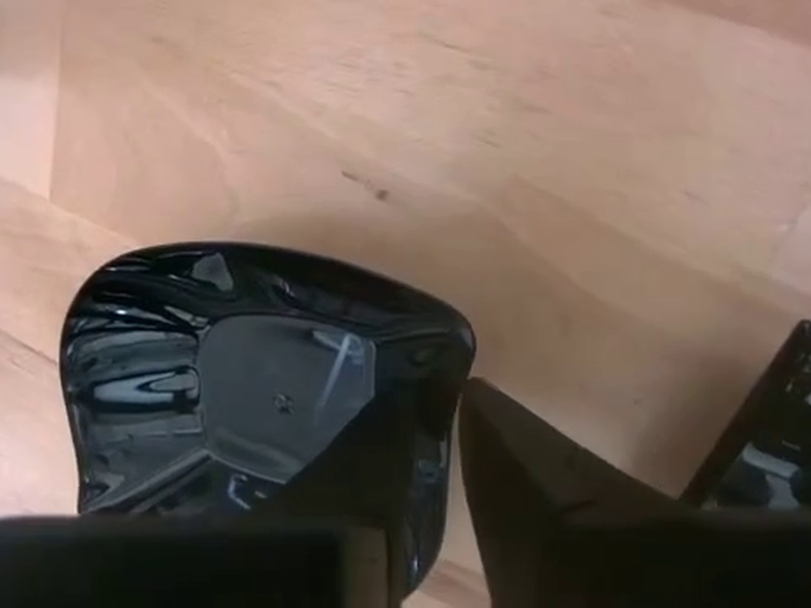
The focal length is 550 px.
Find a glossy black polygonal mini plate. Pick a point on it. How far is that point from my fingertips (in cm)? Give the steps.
Where the fingertips would meet: at (438, 401), depth ~ 10.9 cm
Glossy black polygonal mini plate: at (239, 343), depth ~ 9.8 cm
Forward = object depth - fingertip depth = 9.8 - 10.9 = -1.1 cm
Right of the fingertips ~ -3.7 cm
Down from the fingertips ~ -1.2 cm
Total distance = sqrt(forward**2 + right**2 + down**2) = sqrt((-1.1)**2 + (-3.7)**2 + (-1.2)**2) = 4.0 cm
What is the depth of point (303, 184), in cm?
11.3
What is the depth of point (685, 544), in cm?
4.0
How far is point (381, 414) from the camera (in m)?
0.085
